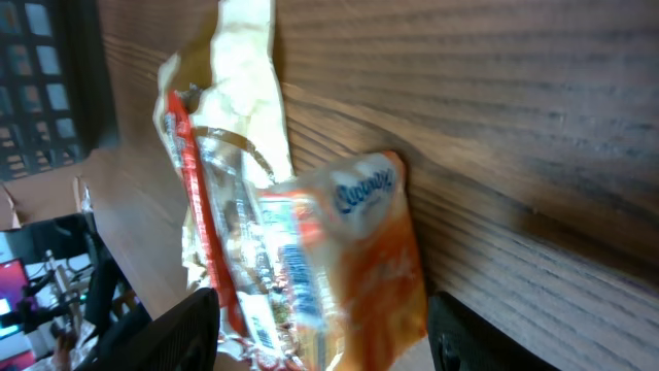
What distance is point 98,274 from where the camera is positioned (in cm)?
194.6

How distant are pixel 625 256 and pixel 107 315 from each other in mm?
2262

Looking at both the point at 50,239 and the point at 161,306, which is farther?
the point at 50,239

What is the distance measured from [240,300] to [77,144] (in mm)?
316

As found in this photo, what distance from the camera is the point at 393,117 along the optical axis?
0.421 ft

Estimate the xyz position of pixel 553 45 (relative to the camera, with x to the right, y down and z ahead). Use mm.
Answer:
(61, -37, 88)

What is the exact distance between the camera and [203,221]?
192 mm

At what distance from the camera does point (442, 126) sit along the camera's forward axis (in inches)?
4.55

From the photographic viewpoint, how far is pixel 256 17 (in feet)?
0.542

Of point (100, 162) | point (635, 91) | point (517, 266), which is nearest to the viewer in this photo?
point (635, 91)

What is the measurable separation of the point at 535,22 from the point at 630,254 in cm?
6.7

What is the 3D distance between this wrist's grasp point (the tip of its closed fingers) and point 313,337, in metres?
0.019

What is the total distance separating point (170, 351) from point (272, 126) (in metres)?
0.124

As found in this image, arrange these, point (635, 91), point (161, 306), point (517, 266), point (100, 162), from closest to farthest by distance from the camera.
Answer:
point (635, 91), point (517, 266), point (161, 306), point (100, 162)

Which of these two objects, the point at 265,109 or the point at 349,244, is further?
the point at 265,109

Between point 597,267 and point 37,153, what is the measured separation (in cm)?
46.6

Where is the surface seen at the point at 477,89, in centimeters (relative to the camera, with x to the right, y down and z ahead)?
(4.7, -3.0, 10.5)

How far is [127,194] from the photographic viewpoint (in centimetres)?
45.4

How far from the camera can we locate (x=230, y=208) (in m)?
0.189

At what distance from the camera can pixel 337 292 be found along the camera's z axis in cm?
10.0

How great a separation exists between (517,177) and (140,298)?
0.625 metres

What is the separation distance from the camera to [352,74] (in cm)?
13.8

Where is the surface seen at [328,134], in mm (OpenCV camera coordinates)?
(1, -23, 155)

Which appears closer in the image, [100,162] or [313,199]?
[313,199]

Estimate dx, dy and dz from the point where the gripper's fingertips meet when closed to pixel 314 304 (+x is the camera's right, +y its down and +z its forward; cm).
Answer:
(-0.4, 0.3, 0.9)

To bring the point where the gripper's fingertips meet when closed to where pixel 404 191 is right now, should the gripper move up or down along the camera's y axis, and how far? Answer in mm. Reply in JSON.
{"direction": "up", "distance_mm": 32}

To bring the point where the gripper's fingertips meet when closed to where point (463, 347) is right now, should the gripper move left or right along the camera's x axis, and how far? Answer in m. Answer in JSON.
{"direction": "right", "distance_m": 0.030}
